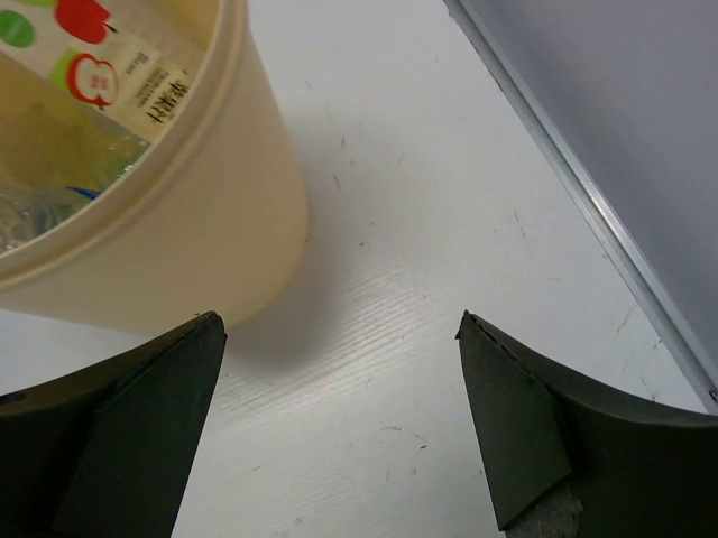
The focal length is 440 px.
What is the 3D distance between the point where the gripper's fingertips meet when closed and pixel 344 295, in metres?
0.24

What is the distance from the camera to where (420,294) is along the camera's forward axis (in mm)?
385

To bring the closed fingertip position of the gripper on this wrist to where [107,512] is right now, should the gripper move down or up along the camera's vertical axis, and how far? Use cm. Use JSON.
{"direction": "down", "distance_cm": 2.9}

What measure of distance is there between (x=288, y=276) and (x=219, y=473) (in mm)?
174

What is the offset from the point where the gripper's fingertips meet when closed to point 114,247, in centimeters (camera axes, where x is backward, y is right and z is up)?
(-2.6, -9.2, 2.8)

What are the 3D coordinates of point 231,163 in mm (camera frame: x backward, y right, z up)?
(-209, -61, 54)

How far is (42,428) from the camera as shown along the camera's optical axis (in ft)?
0.22

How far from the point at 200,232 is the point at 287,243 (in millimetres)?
131

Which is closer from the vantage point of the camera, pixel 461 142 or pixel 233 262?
pixel 233 262

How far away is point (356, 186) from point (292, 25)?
215 mm

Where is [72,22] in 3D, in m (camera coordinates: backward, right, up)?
(-0.223, -0.147, 0.130)

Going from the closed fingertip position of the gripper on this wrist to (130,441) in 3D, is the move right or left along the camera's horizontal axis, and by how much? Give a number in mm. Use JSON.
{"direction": "left", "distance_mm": 42}

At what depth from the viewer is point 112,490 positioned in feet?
0.28

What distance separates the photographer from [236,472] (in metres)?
0.36

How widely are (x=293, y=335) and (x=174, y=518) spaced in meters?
0.27

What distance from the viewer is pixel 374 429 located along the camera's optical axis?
1.176ft

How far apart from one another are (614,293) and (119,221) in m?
0.37

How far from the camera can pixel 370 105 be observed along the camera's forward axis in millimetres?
444

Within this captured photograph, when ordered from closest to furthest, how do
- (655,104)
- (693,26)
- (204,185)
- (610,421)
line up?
(610,421), (204,185), (693,26), (655,104)

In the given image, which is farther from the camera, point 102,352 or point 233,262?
point 102,352

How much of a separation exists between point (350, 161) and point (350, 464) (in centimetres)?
27.4

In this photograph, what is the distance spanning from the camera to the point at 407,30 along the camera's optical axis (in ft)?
1.53

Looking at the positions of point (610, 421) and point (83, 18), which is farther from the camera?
point (83, 18)

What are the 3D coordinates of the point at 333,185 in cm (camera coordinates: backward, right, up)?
(-42.2, -2.5, 8.7)

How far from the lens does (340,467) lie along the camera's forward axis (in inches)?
13.90

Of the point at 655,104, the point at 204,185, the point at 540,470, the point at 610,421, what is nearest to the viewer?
the point at 610,421

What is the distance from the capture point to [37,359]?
401mm
